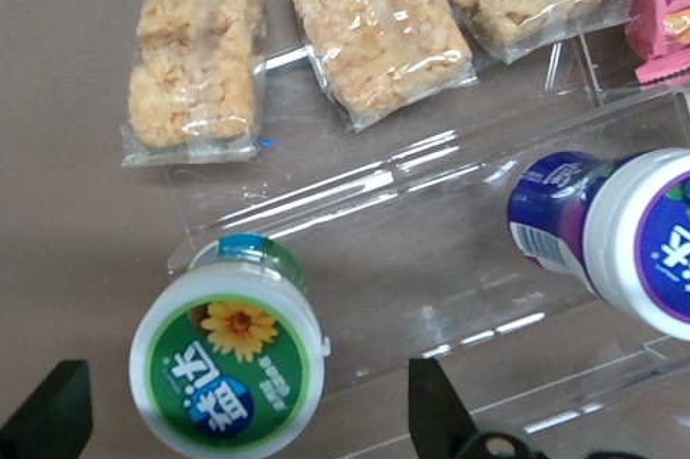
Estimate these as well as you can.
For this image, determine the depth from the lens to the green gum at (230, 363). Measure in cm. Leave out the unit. 15.3
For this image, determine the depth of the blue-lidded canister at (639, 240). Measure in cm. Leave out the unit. 15.3
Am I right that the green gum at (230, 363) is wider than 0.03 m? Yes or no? Yes
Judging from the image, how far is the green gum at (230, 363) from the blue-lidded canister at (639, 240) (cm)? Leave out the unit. 11.9
